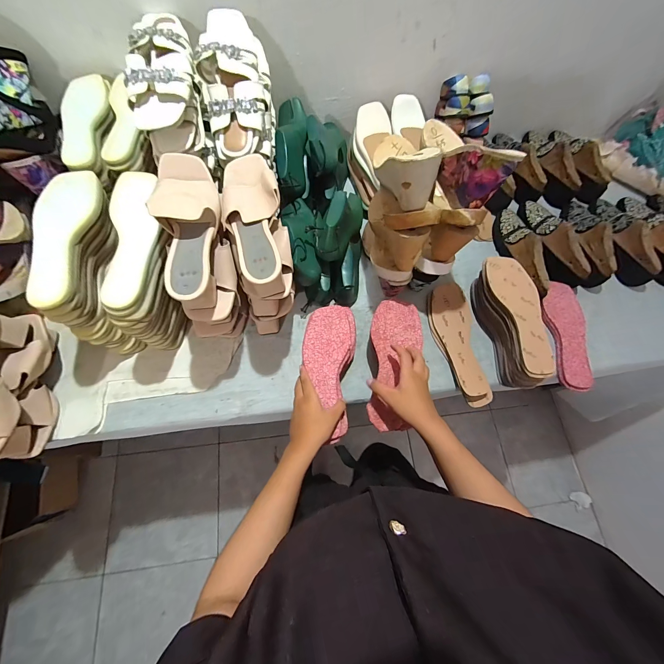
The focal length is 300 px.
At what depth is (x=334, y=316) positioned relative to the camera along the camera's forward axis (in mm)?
568

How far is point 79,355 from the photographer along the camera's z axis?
0.581 m

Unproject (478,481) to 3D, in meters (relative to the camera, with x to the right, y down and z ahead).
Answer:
(0.192, 0.196, 0.386)

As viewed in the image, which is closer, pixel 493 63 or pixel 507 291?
pixel 507 291

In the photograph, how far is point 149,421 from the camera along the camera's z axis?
544 millimetres

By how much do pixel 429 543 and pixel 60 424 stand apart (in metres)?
0.644

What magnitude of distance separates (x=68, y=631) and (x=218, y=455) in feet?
2.252

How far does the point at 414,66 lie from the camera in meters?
0.651

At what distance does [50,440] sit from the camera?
519 mm

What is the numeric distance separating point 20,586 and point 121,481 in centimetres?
39.4

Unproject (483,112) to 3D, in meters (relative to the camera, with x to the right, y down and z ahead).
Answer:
(0.339, -0.490, 0.660)

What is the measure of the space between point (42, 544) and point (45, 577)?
11.6 centimetres

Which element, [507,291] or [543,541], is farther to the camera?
[507,291]

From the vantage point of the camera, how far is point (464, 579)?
21.3 centimetres

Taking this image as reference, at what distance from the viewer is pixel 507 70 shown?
847 millimetres

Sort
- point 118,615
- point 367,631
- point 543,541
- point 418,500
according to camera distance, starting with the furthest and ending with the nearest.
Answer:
point 118,615 > point 418,500 > point 543,541 > point 367,631

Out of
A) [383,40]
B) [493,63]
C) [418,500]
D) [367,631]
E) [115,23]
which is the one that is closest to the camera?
[367,631]

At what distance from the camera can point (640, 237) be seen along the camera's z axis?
26.29 inches

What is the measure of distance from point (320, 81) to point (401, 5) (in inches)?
7.77

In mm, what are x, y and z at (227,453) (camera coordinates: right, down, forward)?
(-435, 505, 1231)

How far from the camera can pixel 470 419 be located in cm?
134.4

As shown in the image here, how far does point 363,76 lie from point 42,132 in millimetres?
671
